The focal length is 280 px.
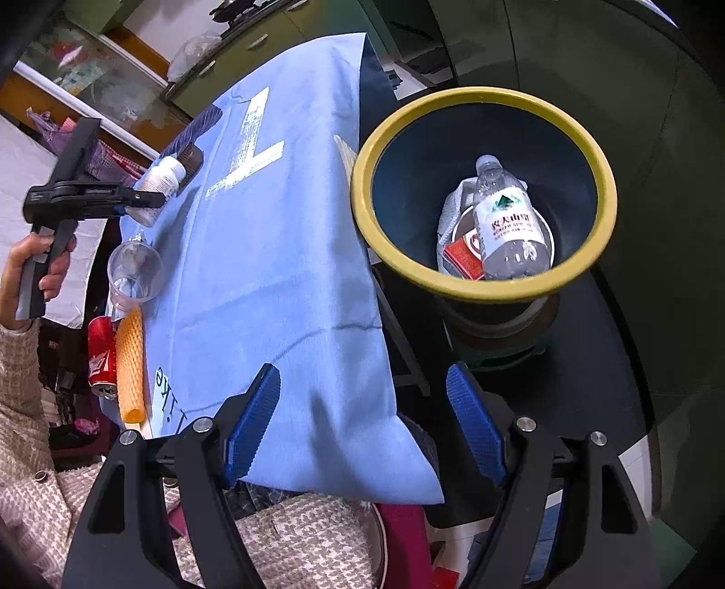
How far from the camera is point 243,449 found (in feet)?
0.236

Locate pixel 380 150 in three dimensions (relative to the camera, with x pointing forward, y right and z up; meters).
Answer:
(0.248, 0.021, 0.147)

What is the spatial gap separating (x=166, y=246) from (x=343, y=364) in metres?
0.311

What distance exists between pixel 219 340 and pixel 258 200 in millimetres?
123

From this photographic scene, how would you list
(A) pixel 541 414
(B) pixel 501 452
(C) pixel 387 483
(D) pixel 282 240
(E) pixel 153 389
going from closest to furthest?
(B) pixel 501 452 → (C) pixel 387 483 → (D) pixel 282 240 → (E) pixel 153 389 → (A) pixel 541 414

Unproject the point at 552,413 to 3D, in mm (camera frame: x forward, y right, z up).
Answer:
(594, 539, -321)

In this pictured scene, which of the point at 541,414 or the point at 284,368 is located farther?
the point at 541,414

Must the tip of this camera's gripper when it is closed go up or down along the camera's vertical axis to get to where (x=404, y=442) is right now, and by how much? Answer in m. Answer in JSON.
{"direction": "down", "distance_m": 0.057}

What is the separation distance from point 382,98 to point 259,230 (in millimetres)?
452

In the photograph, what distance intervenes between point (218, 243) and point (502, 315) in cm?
36.4

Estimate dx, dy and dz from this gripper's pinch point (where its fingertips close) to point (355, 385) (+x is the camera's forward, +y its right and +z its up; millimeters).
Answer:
(27, -3, -13)

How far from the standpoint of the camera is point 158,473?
0.056m

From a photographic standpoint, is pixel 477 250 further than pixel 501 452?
Yes

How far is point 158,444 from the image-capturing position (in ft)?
0.210

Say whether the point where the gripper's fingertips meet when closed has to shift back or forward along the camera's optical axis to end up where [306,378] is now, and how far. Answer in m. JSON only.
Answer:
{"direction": "forward", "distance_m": 0.024}

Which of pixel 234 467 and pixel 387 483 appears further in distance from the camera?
pixel 387 483

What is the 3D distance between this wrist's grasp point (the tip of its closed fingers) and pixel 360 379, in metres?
0.034

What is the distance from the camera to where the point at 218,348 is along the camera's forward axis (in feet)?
0.640

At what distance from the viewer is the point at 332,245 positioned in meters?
0.178

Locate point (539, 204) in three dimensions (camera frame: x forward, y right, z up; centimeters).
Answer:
(26.4, 21.1, 11.1)

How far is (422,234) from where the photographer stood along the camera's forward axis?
13.91 inches

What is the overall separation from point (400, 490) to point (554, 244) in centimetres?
29.8

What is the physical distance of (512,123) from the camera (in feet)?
0.721

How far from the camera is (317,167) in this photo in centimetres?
20.1

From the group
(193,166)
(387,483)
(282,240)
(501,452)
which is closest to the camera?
(501,452)

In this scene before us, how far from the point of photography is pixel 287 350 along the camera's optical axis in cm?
16.4

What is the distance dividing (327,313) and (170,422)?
206 millimetres
